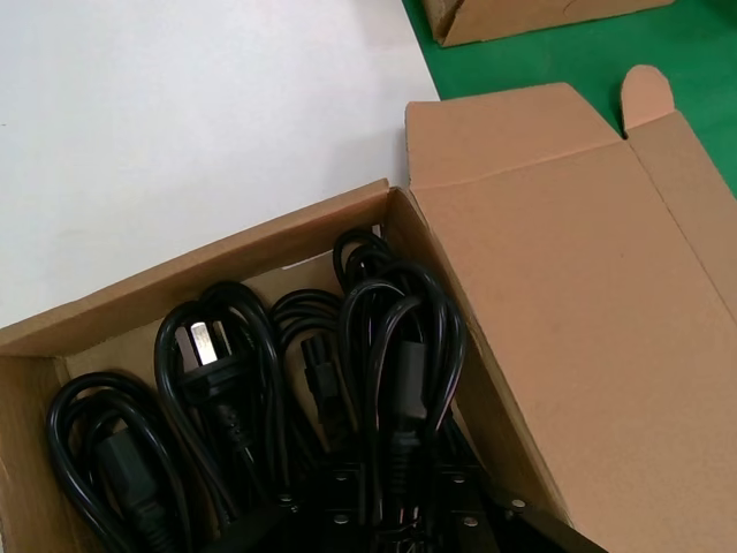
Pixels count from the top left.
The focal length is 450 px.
Query: Of the surface at (187, 307) and the surface at (22, 270), which one is farther from the camera?
Result: Looks like the surface at (22, 270).
Query: Compute the depth of the surface at (518, 285) in camera coordinates. Use centimetres.
Result: It's roughly 20.6 centimetres from the lens.
Query: How far away from the viewer does the surface at (31, 516) sit in centimetres?
Result: Roughly 17.1 centimetres.
Query: From where this photo was taken, how far away is the surface at (612, 479) in centimetres?
Result: It's about 19.0 centimetres away.
Query: How far from the camera would you say the surface at (689, 114) is in centimetres?
Result: I'd estimate 30.0 centimetres.
Query: Give the depth of the surface at (226, 164) relative to the camera. Use centimetres.
Result: It's 25.0 centimetres away.
Query: Could you tell me how far apart the surface at (518, 285) and the surface at (689, 114) really are in centimetres?
Result: ~20.8 centimetres
